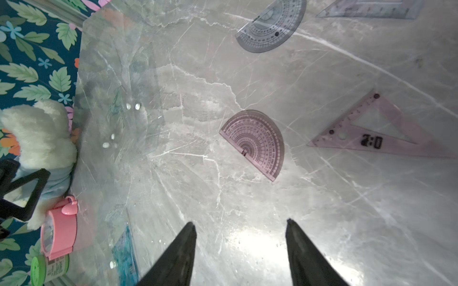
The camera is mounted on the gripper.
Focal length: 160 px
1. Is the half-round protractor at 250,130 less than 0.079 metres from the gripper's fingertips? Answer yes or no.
No.
